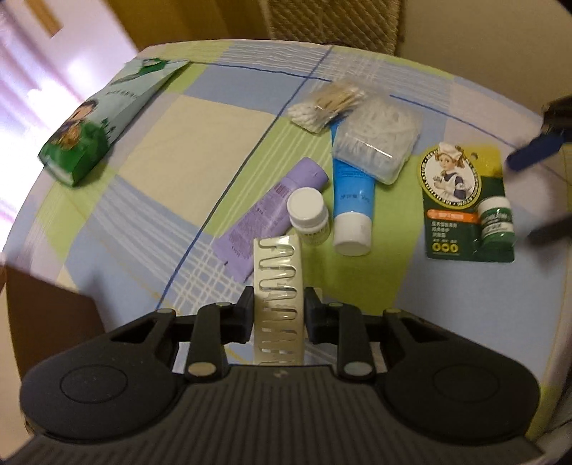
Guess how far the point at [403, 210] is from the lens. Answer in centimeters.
19.8 centimeters
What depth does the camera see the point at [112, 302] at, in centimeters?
22.3 centimeters
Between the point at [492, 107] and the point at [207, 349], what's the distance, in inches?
14.1 inches
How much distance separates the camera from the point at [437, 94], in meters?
0.239 meters
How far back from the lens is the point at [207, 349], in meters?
0.068 meters
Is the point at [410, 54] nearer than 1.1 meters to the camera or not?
yes
